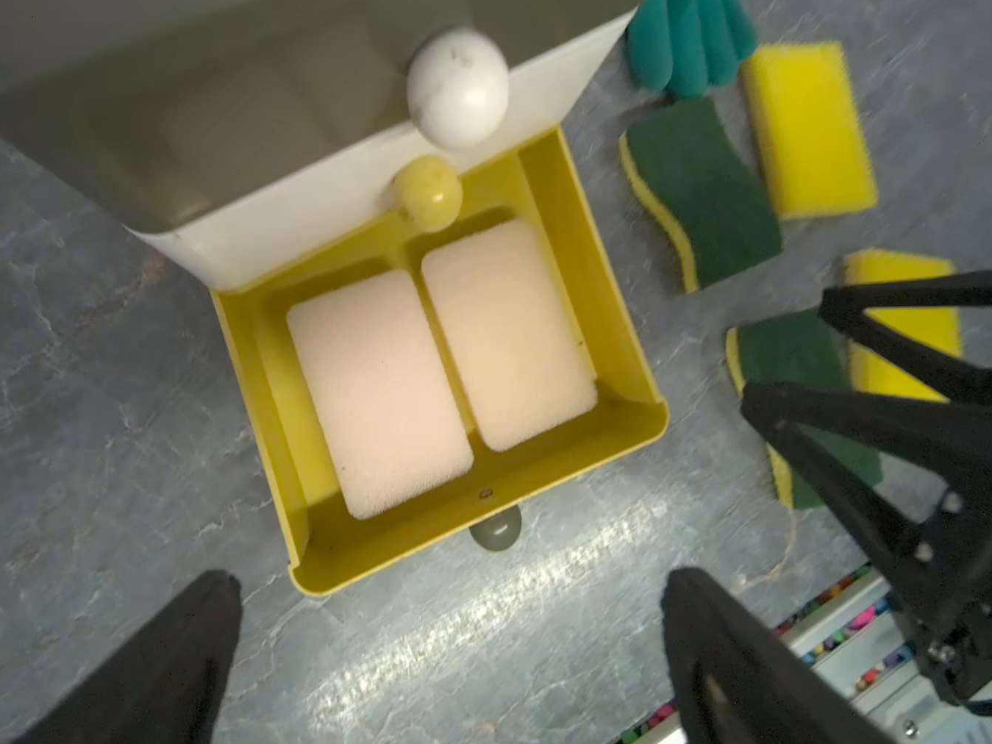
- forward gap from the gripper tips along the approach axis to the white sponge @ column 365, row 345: 0.173 m
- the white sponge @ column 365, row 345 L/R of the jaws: left
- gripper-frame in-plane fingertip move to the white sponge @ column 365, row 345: left 0.040 m, down 0.048 m
